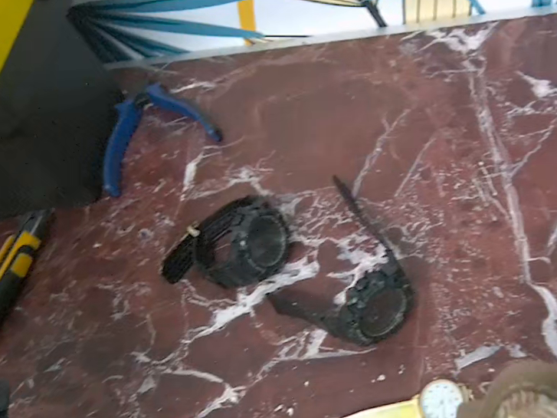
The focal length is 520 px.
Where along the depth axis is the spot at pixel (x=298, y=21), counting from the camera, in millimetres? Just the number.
642
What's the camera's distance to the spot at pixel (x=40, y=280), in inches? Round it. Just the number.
22
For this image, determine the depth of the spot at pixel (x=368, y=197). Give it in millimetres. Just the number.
456
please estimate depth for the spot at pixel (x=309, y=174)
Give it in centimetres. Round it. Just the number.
50
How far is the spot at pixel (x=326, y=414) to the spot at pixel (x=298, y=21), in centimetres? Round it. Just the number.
43
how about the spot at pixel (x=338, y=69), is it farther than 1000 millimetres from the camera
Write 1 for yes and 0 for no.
0
